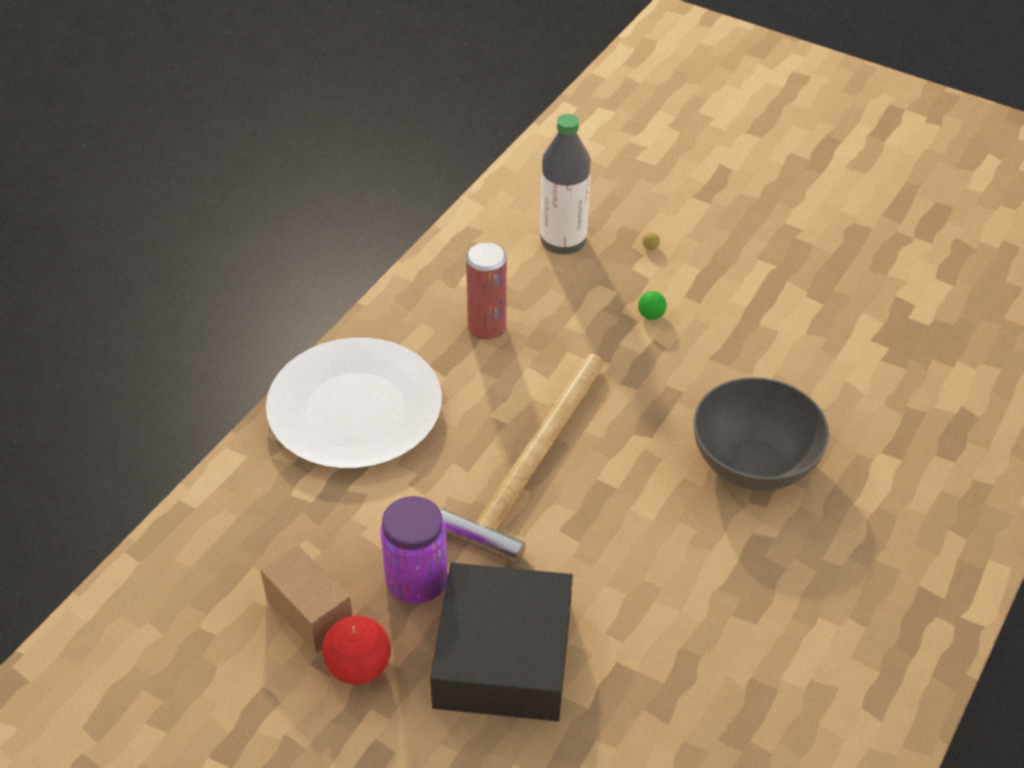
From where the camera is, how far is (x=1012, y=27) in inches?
140.34

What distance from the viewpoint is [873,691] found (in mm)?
1579

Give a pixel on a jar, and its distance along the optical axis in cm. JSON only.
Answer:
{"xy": [414, 549], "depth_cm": 157.7}

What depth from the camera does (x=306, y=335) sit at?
2828 millimetres

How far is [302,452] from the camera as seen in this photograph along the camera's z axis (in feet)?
5.850

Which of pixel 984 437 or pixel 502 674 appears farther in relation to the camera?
pixel 984 437

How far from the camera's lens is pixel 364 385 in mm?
1881

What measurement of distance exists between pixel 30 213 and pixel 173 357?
1.857ft

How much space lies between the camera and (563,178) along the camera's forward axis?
1.960 metres

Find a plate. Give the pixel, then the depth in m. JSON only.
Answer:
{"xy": [353, 402], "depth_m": 1.861}

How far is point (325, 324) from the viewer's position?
112.16 inches

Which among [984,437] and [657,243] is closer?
[984,437]

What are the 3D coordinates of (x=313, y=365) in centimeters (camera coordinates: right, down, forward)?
(-26.1, -2.4, 189.2)

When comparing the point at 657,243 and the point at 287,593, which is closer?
the point at 287,593

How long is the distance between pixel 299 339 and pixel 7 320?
0.586m

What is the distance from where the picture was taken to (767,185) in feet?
7.114

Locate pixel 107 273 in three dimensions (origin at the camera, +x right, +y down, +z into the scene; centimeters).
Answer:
(-82.9, -22.6, 294.7)

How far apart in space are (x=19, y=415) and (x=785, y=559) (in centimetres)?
159.1

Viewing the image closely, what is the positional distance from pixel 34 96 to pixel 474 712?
2.334 m
